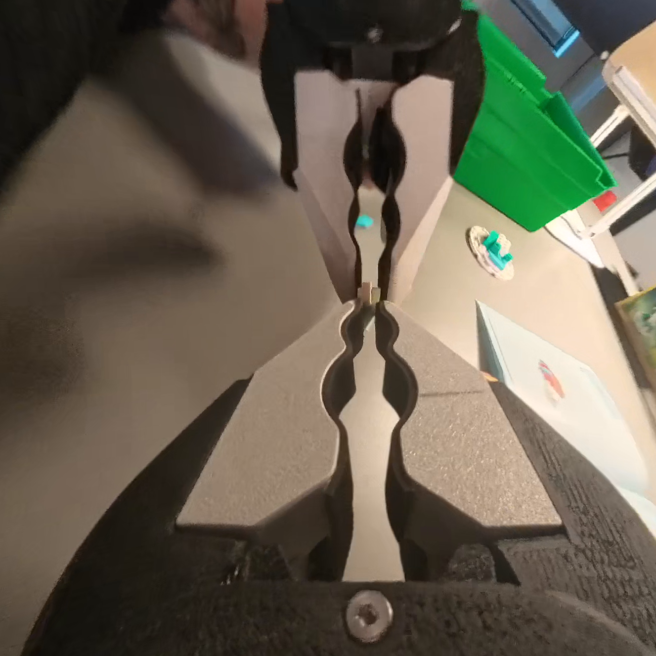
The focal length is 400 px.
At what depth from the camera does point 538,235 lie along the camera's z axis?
504mm

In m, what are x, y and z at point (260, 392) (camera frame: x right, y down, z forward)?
(-0.015, 0.015, 0.094)

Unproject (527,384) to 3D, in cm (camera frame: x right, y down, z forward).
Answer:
(15.1, 4.3, 28.2)

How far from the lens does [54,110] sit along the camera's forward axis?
0.602ft

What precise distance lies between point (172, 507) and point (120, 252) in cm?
14.3

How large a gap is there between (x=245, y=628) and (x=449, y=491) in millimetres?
37

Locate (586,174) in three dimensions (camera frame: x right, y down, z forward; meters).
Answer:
(0.281, -0.164, 0.406)

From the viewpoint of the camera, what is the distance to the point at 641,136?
1.37 meters

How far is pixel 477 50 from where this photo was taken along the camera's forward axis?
16.2cm

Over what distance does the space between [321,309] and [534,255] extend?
0.35 metres

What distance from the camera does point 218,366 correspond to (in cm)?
17.8

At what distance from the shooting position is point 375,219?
0.31m

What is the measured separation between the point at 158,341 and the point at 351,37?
0.14 meters

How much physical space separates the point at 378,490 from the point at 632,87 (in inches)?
25.76

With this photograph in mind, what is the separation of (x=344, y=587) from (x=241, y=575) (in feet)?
0.06

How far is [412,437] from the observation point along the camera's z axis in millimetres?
78

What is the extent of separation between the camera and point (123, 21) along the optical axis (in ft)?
0.82

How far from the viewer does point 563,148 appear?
1.257ft
